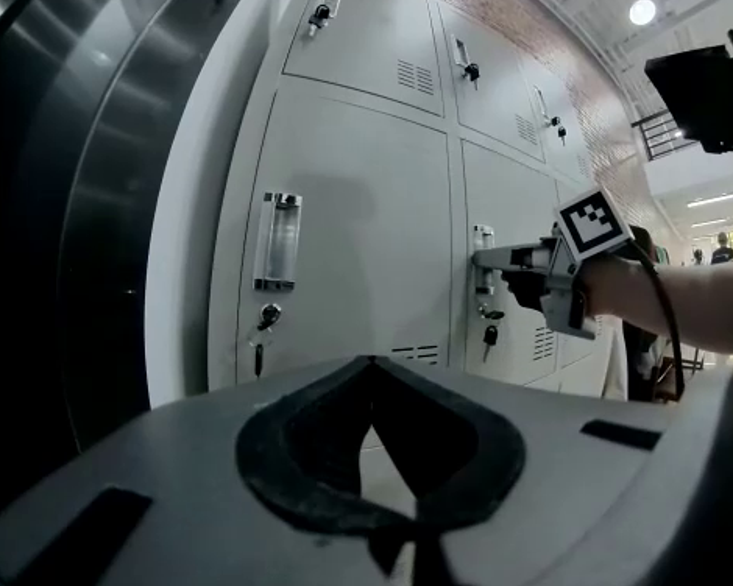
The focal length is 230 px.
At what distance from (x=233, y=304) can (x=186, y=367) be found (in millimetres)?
92

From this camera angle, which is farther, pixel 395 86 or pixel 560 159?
pixel 560 159

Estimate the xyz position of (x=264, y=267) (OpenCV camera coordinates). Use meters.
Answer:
(-0.106, -0.025, 0.233)

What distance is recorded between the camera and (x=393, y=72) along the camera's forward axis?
0.26m

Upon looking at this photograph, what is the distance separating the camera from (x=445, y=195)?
0.997ft

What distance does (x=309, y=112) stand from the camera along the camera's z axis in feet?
0.76

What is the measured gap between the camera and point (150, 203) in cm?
10.2

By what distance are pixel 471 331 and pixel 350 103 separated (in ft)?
1.19

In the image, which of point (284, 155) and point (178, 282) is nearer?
point (178, 282)

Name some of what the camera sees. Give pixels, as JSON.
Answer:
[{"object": "curved steel column", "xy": [38, 117]}]

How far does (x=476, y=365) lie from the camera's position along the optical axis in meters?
0.34

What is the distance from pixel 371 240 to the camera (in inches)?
10.69

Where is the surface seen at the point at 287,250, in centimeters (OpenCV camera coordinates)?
(-8.4, -4.4, 24.0)

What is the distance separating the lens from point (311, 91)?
22.9 cm

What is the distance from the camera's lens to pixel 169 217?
0.546ft

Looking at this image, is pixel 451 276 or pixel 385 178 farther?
pixel 451 276

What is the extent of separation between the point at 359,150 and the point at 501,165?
26.9cm

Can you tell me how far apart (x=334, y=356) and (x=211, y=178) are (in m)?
0.24
